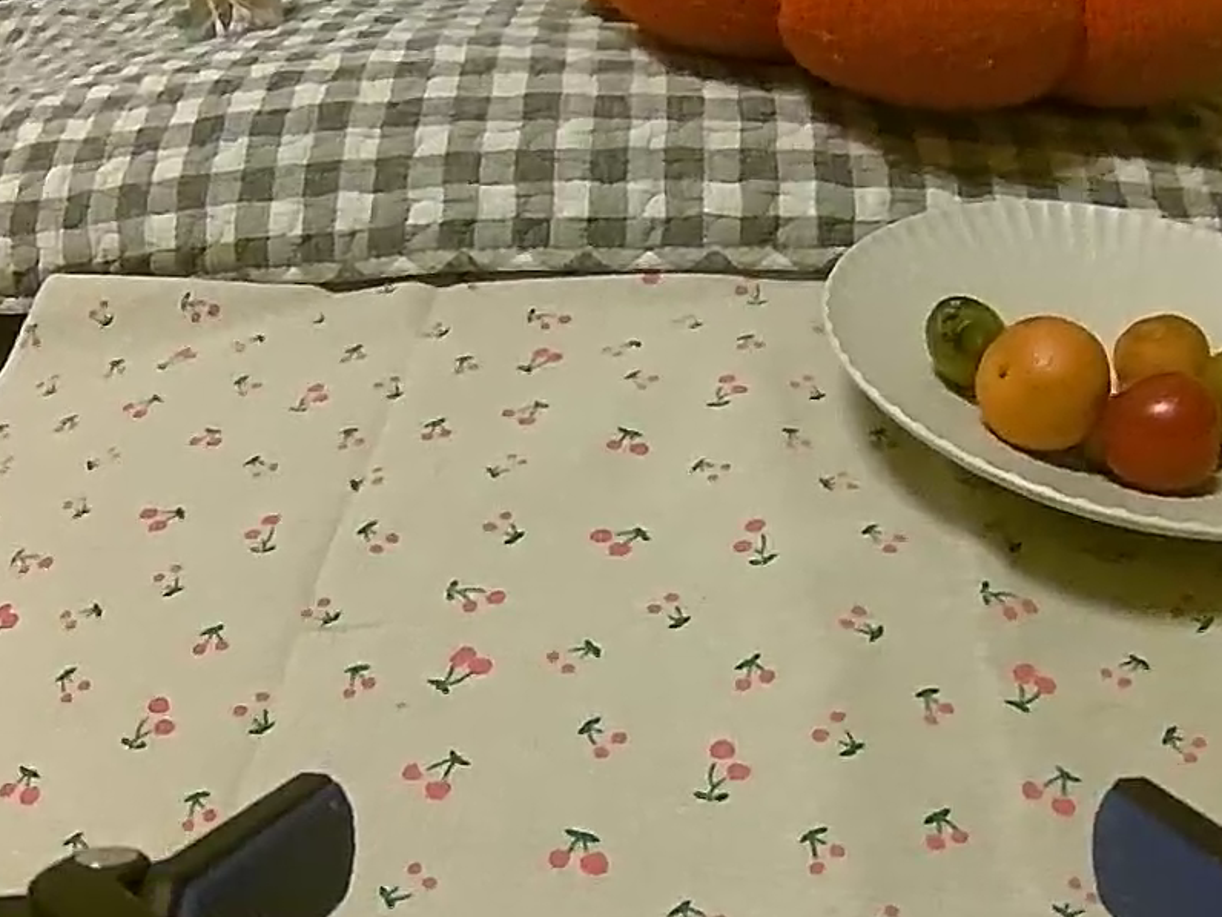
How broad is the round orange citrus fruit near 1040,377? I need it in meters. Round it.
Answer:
0.04
